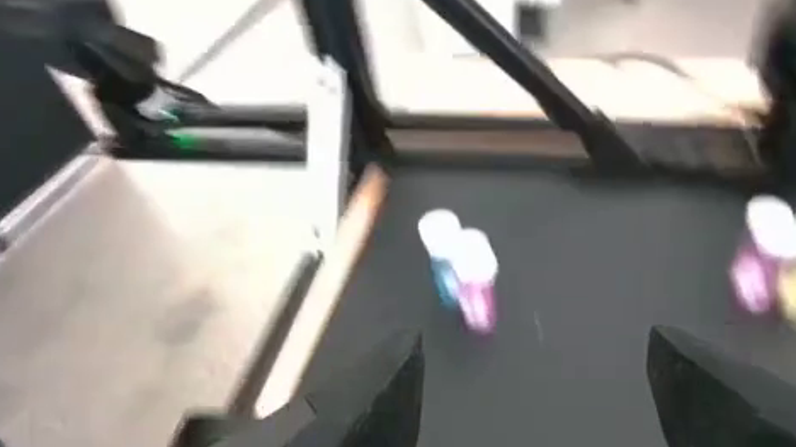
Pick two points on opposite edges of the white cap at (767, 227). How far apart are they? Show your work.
Actual span ≈ 2.6 cm
Endpoints: (749, 231), (792, 224)
Span in the image = √((792 − 749)² + (231 − 224)²) = 44 px
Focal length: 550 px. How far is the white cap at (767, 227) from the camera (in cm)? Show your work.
Depth = focal length × actual span / span in the image = 550 × 2.6 / 44 = 32.5 cm
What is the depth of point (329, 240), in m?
0.443
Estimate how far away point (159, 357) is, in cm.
141.3
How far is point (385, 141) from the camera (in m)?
0.496
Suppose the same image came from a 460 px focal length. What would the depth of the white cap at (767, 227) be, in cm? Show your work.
Depth = focal length × actual span / span in the image = 460 × 2.6 / 44 = 27.2 cm
